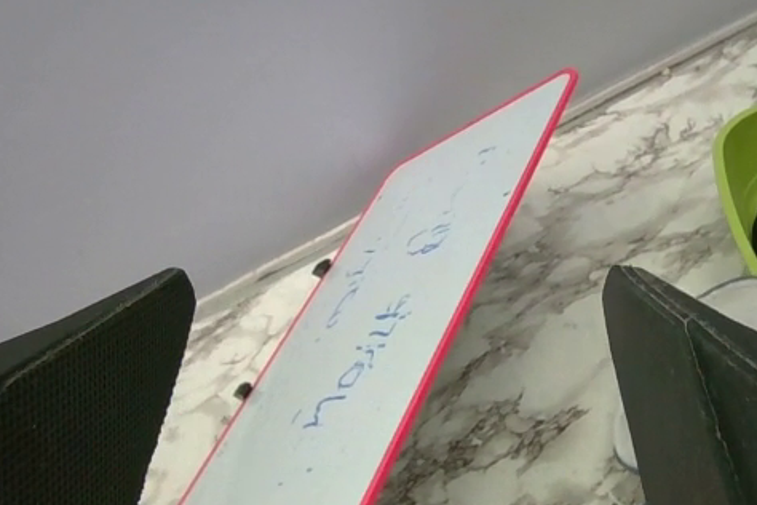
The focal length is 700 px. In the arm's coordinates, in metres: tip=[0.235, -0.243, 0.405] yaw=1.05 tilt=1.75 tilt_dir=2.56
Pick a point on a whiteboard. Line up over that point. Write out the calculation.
Whiteboard: at (277, 504)
Going straight down, the gripper lands: below the image
Offset right in the image ≈ -0.191 m
Offset up in the image ≈ 0.112 m
Image right, in the arm's axes = (cos(yaw), sin(yaw)) = (cos(1.05), sin(1.05)) = (0.498, 0.867)
Image up, in the arm's axes = (-sin(yaw), cos(yaw)) = (-0.867, 0.498)
Move = offset right * image right + offset up * image up = -0.191 * (0.498, 0.867) + 0.112 * (-0.867, 0.498) = (-0.192, -0.110) m
Target = tip + move = (0.235, -0.243) + (-0.192, -0.110) = (0.043, -0.353) m
Distance to move = sqrt((-0.192)^2 + (-0.110)^2) = 0.221 m
Already lined up (within 0.02 m)? 0.221 >= 0.02, so no
